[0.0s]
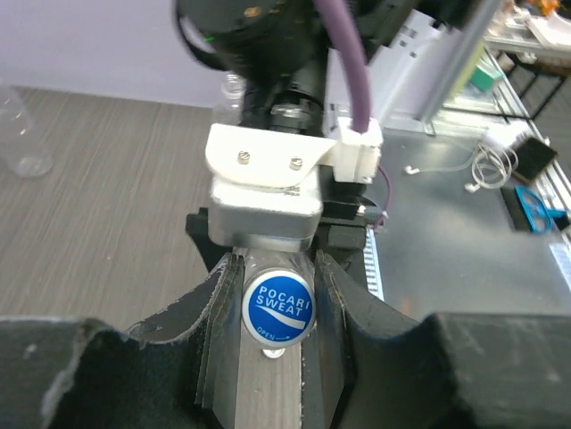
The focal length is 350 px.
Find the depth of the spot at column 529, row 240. 25.2 inches
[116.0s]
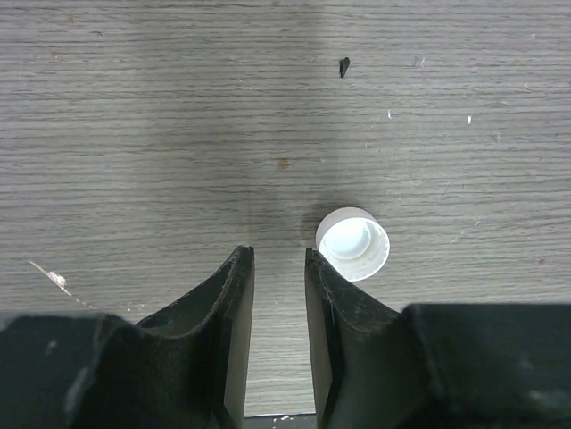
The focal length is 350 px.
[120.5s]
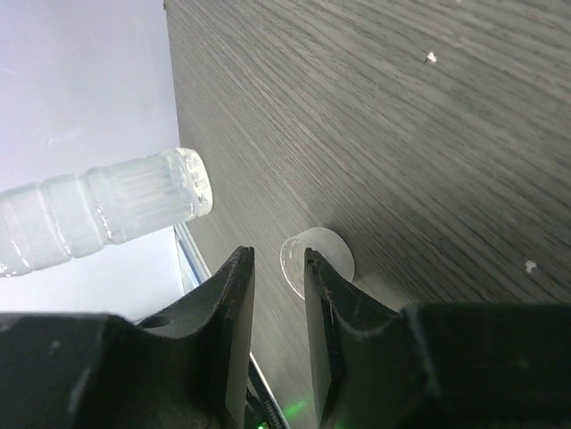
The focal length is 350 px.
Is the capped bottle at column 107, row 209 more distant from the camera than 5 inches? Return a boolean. true
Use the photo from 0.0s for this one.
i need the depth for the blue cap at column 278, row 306 5.1 inches
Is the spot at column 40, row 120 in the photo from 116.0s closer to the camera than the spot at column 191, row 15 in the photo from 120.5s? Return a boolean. true
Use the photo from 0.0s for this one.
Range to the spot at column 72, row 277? 19.4 inches
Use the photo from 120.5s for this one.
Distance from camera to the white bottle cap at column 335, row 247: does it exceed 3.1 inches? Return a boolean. true
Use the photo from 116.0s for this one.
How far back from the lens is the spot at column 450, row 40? 5.2 inches
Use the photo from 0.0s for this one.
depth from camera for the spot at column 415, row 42 16.0 inches
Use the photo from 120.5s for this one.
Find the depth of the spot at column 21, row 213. 9.4 inches
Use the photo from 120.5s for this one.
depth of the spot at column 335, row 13 4.4 inches
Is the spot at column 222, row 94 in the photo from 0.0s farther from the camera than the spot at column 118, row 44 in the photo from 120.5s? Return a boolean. true
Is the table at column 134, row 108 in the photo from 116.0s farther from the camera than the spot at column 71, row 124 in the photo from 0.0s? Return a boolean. false
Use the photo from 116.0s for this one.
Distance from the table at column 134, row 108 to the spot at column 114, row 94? 0.3 inches
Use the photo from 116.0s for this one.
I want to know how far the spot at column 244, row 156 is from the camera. 5.7 inches
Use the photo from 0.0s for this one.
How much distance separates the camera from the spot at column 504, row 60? 51.8 inches
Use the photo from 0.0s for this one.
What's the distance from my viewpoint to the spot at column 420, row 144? 29.8 inches
